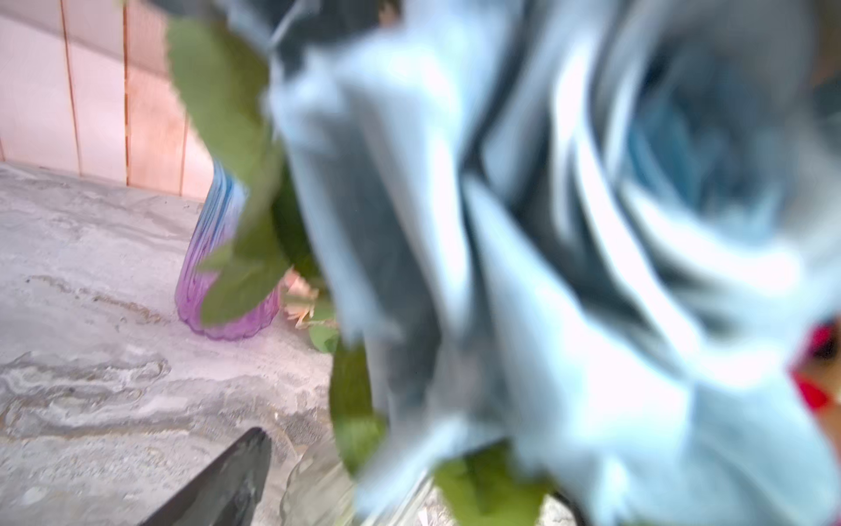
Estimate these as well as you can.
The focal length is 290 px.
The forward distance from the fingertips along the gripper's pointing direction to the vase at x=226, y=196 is 20.0 centimeters.
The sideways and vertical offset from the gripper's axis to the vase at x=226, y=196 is 16.0 centimeters left and 2.7 centimeters up.
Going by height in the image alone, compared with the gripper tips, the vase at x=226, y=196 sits higher.
